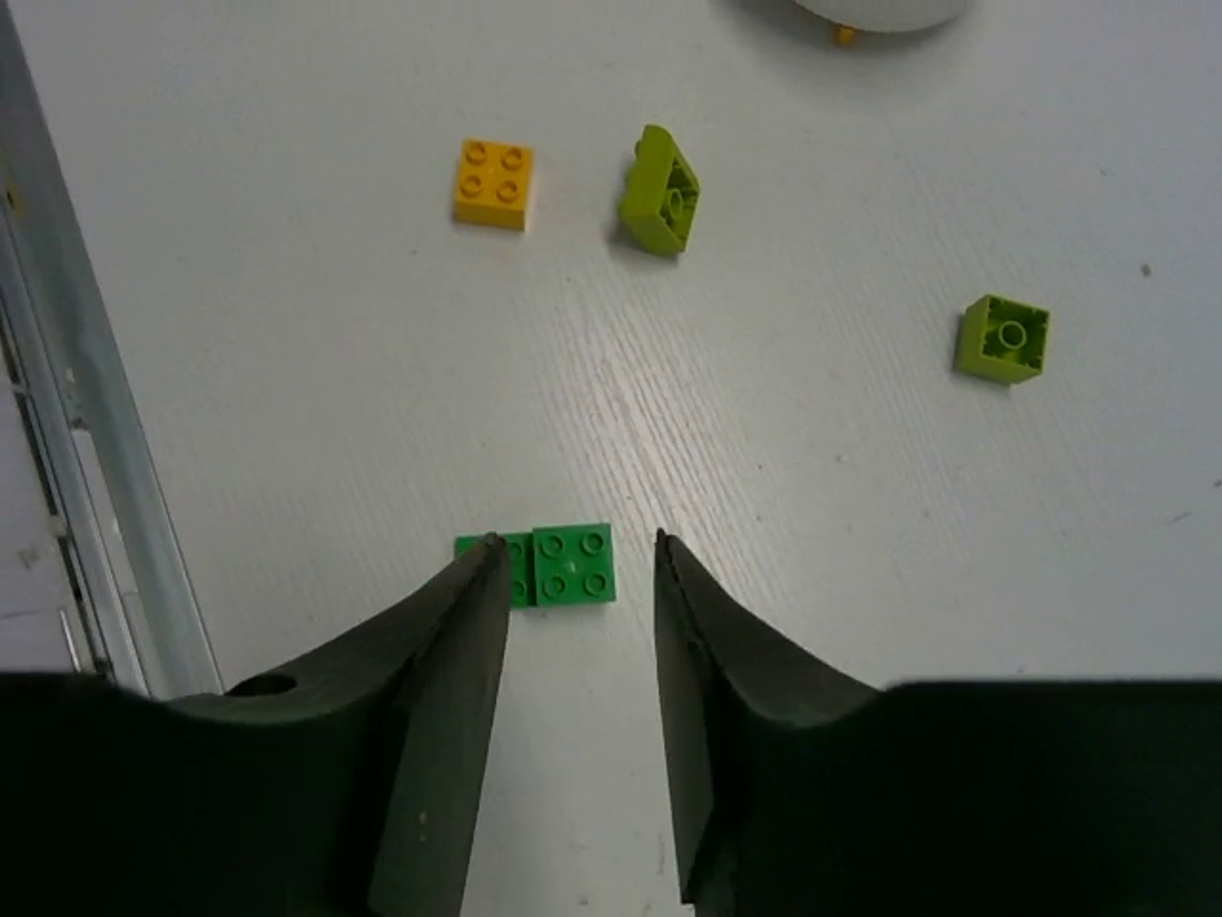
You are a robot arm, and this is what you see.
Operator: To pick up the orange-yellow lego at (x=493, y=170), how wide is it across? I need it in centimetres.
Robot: I'd estimate 3 cm.
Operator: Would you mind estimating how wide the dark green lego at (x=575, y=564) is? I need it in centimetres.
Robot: Just about 3 cm.
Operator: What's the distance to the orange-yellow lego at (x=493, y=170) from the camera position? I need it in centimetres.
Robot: Estimated at 34 cm.
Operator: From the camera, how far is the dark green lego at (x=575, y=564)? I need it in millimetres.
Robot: Approximately 300 mm.
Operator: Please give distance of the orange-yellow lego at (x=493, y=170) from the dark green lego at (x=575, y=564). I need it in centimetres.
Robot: It's about 18 cm.
